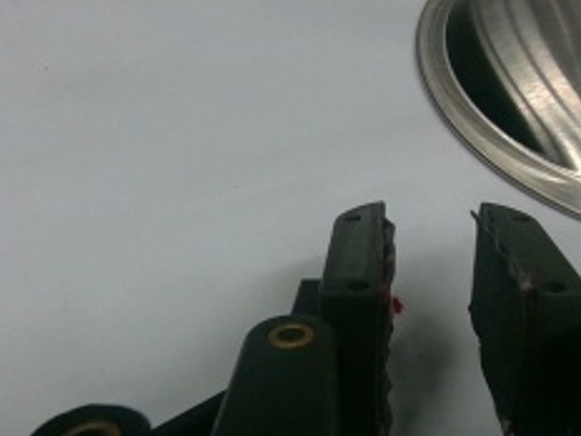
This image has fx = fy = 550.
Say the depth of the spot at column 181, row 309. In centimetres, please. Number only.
13
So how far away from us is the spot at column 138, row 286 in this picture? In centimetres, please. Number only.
13
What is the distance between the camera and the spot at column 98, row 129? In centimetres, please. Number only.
16
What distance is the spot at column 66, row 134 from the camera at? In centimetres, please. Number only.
16
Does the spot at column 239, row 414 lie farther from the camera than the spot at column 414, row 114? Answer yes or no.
No
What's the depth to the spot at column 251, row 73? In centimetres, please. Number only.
17
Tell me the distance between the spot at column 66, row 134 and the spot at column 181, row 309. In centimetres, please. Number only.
7
